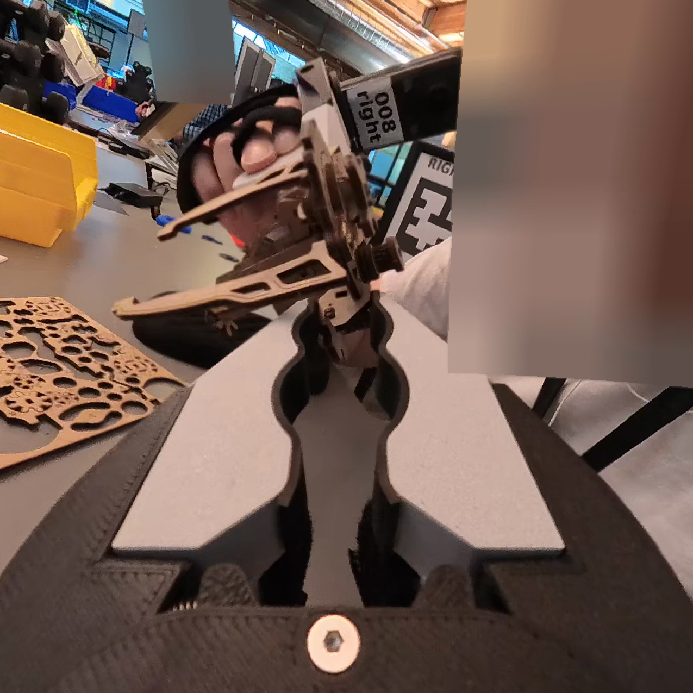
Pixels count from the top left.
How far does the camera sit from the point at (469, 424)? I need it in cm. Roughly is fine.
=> Approximately 8 cm.
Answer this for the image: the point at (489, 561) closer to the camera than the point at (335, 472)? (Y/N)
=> Y.
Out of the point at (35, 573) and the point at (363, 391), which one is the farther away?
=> The point at (363, 391).
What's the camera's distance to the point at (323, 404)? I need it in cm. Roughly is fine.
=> Approximately 40 cm.
